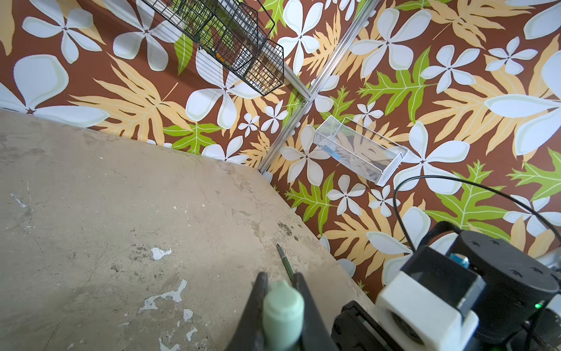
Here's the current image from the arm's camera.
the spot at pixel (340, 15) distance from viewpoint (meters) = 0.734
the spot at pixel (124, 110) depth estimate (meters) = 0.483
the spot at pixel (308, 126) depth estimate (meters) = 0.892
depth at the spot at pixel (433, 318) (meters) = 0.093
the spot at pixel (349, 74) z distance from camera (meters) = 0.810
